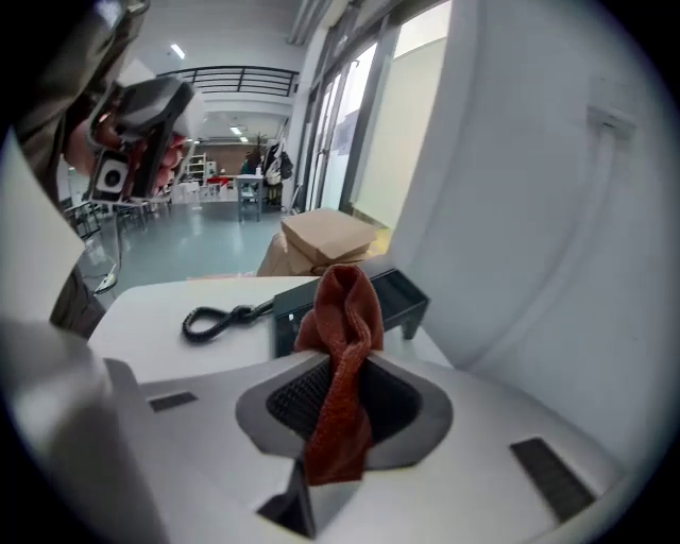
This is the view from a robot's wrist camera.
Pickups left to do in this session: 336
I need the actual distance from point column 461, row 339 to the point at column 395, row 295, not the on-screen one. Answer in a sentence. Taking depth into account, point column 461, row 339 and the point at column 395, row 295 are 0.225 m apart.
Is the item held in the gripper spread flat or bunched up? It is bunched up.
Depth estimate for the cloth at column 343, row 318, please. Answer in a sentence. The cloth at column 343, row 318 lies at roughly 0.101 m from the camera.
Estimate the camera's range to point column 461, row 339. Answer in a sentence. Point column 461, row 339 lies at roughly 0.272 m from the camera.
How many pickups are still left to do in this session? 336 pickups
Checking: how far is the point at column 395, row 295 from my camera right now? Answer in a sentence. The estimated depth of the point at column 395, row 295 from the camera is 0.196 m.
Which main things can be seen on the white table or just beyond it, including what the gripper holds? Reddish-brown cloth, black box-like object, black cord, cardboard box
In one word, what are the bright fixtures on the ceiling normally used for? Lighting
